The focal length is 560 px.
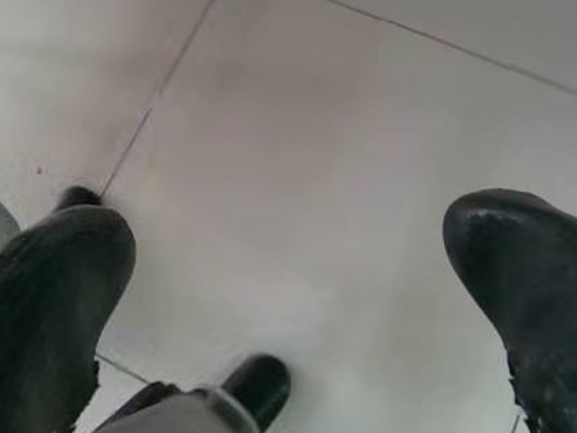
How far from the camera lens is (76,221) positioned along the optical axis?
86 millimetres

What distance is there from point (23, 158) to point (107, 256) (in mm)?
681

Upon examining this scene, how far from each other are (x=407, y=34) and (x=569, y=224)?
71.9 centimetres

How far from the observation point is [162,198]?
67.7cm

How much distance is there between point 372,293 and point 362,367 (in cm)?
8.2

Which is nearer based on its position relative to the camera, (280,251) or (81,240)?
(81,240)

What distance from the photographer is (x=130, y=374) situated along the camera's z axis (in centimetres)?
61.3

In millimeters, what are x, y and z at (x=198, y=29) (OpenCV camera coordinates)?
(-124, -256, 737)

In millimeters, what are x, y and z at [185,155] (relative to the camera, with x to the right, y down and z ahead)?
(-130, -77, 690)

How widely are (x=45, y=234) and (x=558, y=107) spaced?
2.425ft

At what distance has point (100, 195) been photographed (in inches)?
26.75

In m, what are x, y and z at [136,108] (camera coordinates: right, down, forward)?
(-0.199, -0.141, 0.708)

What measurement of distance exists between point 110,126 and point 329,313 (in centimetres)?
36.1

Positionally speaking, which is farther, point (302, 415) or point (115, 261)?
point (302, 415)

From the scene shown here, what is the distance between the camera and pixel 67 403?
7.6cm

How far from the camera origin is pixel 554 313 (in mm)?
79

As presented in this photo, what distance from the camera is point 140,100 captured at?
711 millimetres

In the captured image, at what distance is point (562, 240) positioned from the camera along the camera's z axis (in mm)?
78

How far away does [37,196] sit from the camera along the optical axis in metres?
0.68

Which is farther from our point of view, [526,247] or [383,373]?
[383,373]

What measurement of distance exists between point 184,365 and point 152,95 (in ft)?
1.12
